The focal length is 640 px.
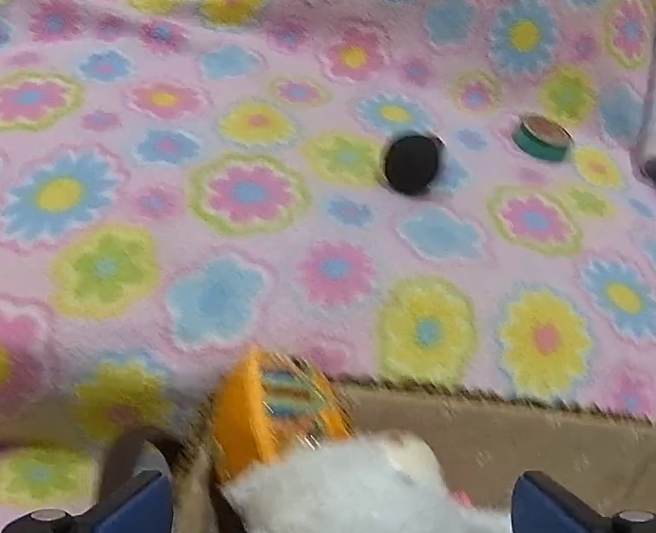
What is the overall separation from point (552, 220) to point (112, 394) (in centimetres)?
29.6

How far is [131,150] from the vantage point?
1.174ft

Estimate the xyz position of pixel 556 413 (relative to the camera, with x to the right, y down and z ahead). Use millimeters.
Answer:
(106, 67, 274)

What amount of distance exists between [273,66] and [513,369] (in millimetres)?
318

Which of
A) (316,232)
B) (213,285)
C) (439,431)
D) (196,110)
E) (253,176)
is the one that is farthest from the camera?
(196,110)

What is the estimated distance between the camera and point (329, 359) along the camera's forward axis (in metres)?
0.280

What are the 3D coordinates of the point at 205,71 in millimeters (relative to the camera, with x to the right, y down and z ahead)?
(-93, -150, 463)

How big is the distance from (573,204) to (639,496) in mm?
226

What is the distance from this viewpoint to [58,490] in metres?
0.262

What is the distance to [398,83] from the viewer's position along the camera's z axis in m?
0.518

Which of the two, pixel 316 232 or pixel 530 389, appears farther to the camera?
pixel 316 232

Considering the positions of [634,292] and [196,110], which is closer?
[634,292]

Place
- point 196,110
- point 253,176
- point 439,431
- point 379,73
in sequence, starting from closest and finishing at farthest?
point 439,431 < point 253,176 < point 196,110 < point 379,73

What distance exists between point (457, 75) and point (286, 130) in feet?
0.623

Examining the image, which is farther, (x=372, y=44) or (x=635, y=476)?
(x=372, y=44)

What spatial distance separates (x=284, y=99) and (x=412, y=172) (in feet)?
0.418

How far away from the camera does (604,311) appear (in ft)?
1.085

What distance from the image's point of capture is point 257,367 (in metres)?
0.219

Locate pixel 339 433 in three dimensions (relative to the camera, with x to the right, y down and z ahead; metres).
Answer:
(0.004, 0.057, 0.212)

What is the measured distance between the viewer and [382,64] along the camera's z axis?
52.1 centimetres

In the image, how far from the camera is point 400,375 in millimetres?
281

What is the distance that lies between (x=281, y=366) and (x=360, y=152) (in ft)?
0.758

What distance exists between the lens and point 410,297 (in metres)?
0.303
